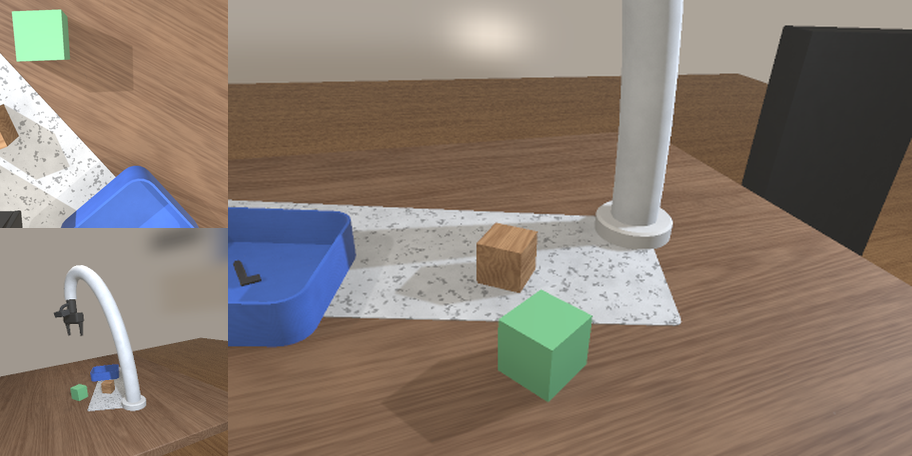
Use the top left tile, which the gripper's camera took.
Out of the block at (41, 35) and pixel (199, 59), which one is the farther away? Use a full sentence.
Of the block at (41, 35) and pixel (199, 59), the one sitting further away is pixel (199, 59).

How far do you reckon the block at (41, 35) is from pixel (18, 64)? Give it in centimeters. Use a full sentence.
The actual distance between the block at (41, 35) and pixel (18, 64) is close to 7.0 centimeters.

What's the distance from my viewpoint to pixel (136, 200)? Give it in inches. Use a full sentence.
From the lens, pixel (136, 200) is about 14.8 inches away.

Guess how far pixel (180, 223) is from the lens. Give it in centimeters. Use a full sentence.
The range from the camera to pixel (180, 223) is 38.4 centimeters.

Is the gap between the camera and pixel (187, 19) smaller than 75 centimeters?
Yes

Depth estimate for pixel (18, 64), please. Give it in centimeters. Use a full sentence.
Relative to the camera, pixel (18, 64) sits at a depth of 34.2 centimeters.

